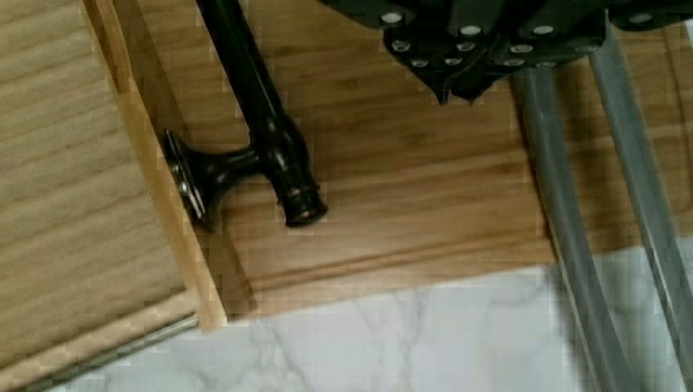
Say the depth of the spot at (210, 196). Roughly is fine. Say it as you would aloud.

Twenty-five centimetres.

Please estimate how far the spot at (396, 356) lies from the handle near (262, 123). Roughly is fine. Say it as you would aloud.

Eighteen centimetres.

So which is further, the spot at (221, 334) or the handle near (262, 123)?

The spot at (221, 334).

For this image, is the spot at (396, 356) less than 43 centimetres away from the camera?

Yes.

